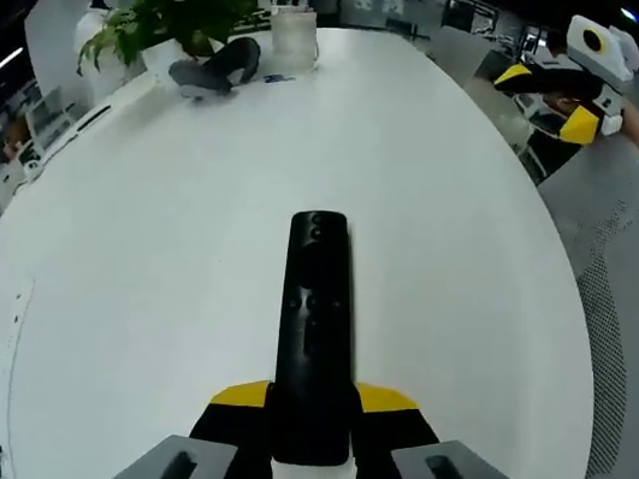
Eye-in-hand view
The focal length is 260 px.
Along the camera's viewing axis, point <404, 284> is 0.153 metres out.
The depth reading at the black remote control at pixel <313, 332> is 0.112 metres.
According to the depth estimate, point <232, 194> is 0.202 metres from the camera.
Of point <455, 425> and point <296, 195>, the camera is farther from point <296, 195>.
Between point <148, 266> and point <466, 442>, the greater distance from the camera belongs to point <148, 266>.
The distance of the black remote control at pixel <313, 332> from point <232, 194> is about 0.140 metres.
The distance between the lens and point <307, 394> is 0.096 metres.
